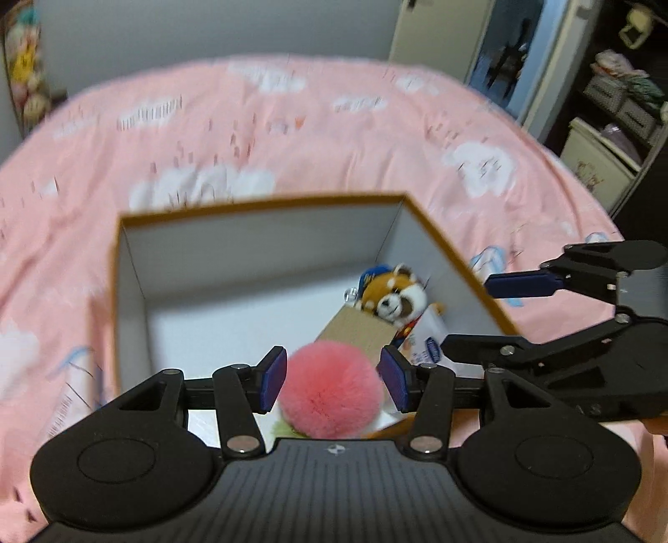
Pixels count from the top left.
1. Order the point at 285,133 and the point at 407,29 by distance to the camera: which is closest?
point at 285,133
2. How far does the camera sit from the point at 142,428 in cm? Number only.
5.5
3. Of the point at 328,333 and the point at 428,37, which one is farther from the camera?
point at 428,37
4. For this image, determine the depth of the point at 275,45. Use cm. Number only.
153.3
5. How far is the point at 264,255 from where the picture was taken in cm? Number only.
31.6
